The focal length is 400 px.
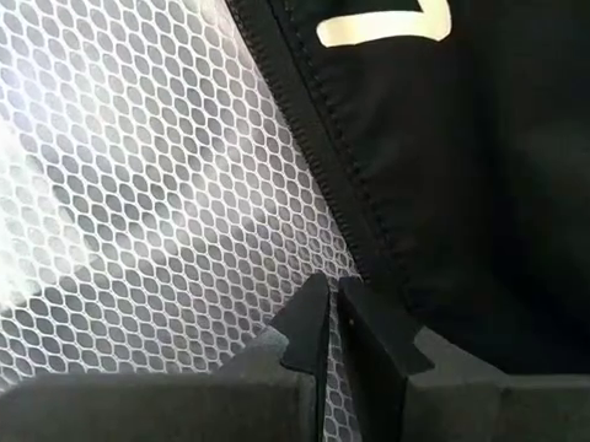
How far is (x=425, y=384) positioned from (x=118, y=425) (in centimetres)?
3.8

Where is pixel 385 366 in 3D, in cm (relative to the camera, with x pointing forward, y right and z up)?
(6.6, 1.5, -2.4)

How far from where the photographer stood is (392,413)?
64 millimetres

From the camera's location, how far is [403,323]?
0.247 feet

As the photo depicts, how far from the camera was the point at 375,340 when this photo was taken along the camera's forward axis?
0.071 m

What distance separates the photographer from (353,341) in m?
0.087

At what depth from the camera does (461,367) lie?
5.9 cm

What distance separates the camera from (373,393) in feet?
0.242

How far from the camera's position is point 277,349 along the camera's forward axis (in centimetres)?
6.5

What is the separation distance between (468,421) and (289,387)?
0.83 inches

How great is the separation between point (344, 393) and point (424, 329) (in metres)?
0.070

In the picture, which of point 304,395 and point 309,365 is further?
point 309,365

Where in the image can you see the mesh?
[124,184]

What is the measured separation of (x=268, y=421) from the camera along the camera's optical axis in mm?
35

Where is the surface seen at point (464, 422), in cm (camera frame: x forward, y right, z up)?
(4.2, 1.8, -2.2)

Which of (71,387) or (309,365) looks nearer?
(71,387)
